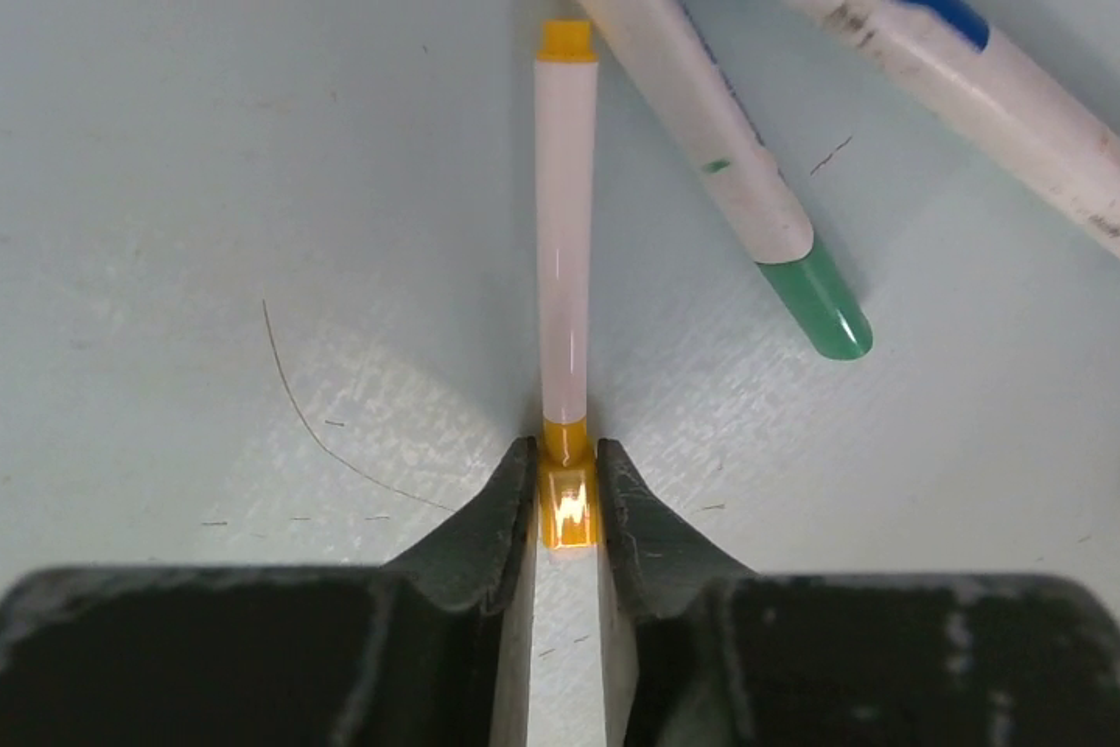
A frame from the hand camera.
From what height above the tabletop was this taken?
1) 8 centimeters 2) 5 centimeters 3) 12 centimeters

3

